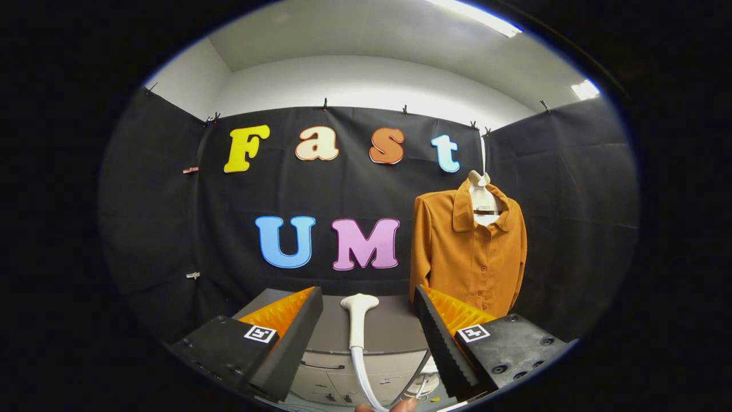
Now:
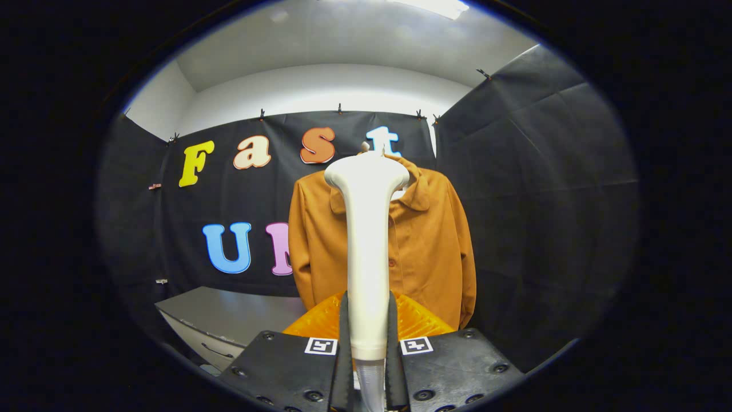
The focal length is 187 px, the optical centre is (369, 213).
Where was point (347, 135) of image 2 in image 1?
[415, 140]
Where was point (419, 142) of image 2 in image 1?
[473, 153]
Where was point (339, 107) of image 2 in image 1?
[405, 109]
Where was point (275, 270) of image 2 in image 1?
[336, 265]
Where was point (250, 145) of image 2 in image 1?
[315, 136]
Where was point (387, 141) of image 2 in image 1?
[448, 149]
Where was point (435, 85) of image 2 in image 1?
[484, 95]
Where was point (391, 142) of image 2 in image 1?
[451, 151]
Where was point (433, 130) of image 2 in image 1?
[483, 142]
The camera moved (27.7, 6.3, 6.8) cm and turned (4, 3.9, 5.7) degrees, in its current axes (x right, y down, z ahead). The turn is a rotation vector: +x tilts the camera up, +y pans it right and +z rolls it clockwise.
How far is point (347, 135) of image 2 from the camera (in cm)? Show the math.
In image 1: (415, 140)
Lens distortion: too large to triangulate
Depth by eye ≈ 100.6 cm
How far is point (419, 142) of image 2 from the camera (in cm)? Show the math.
In image 1: (473, 153)
Lens distortion: too large to triangulate
Depth by eye ≈ 114.8 cm
